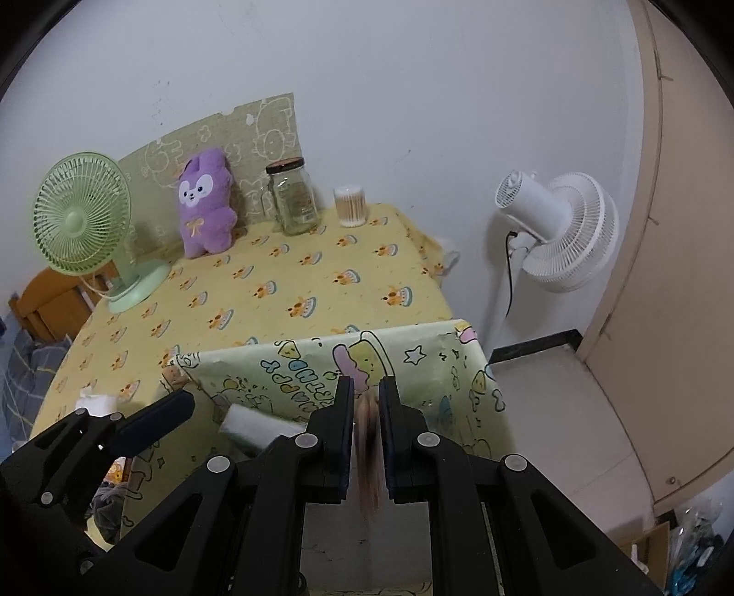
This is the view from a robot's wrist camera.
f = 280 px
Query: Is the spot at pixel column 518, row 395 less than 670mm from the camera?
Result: no
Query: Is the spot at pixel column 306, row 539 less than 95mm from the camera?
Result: no
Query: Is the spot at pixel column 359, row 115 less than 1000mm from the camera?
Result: yes
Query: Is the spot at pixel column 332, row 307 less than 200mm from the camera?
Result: no
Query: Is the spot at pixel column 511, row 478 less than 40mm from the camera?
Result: no
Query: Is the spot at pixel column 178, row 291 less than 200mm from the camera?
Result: no
